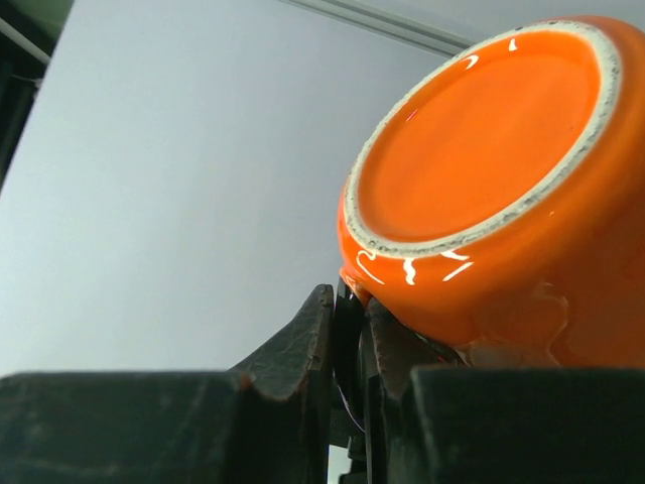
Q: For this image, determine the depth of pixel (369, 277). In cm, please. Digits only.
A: 9.8
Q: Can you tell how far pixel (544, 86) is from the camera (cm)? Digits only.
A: 9.5
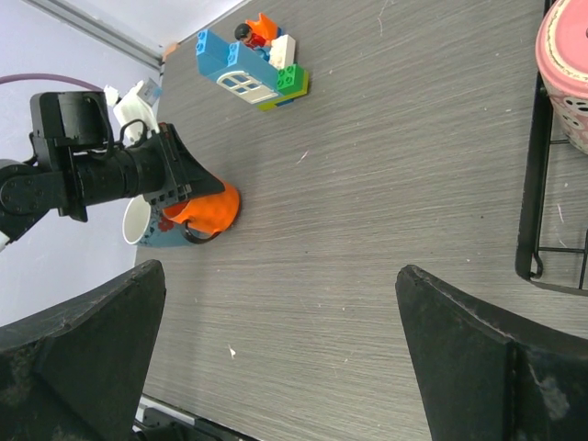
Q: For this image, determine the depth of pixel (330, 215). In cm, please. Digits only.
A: 49.8
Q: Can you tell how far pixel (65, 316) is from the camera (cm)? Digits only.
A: 9.0
